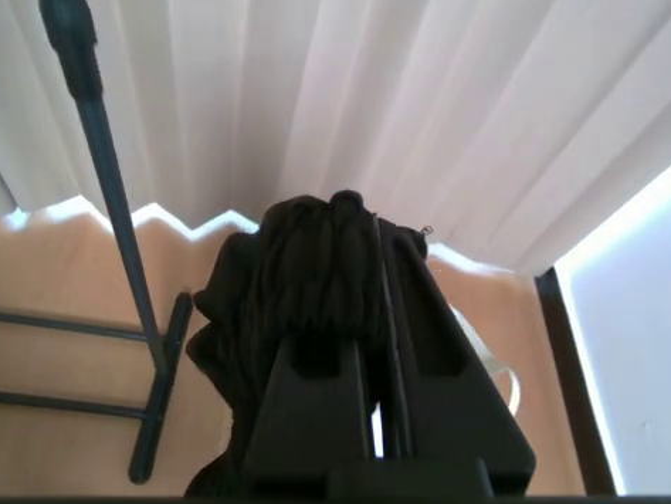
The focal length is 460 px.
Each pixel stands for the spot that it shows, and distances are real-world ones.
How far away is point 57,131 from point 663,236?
4.229 ft

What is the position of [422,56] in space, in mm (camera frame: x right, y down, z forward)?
(145, -331, 782)

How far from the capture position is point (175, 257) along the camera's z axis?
113.8cm

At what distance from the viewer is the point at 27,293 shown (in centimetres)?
100.7

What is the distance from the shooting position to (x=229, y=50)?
807 millimetres

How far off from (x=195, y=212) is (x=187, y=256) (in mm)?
118

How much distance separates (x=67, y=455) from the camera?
855 mm

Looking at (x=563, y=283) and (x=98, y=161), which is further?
(x=563, y=283)

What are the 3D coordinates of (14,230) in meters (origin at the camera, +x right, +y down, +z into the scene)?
(-0.773, -0.051, 1.081)

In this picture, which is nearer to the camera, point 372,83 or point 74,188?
point 372,83

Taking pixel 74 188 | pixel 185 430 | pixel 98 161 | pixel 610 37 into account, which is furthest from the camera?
pixel 74 188

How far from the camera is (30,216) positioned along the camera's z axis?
1111mm

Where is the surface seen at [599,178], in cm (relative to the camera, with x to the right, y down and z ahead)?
(57.7, -16.2, 102.1)

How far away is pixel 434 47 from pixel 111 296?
859 millimetres

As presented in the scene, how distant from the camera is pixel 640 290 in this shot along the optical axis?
100.8 cm

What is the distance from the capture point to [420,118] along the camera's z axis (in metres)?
0.899

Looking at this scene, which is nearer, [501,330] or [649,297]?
[649,297]

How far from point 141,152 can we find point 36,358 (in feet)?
1.600

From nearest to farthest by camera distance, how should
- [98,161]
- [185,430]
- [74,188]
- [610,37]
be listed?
1. [98,161]
2. [610,37]
3. [185,430]
4. [74,188]

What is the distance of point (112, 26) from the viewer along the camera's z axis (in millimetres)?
769

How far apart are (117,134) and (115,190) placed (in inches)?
21.60

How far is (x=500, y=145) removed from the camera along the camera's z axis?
952 millimetres

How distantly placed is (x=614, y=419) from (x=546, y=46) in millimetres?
797
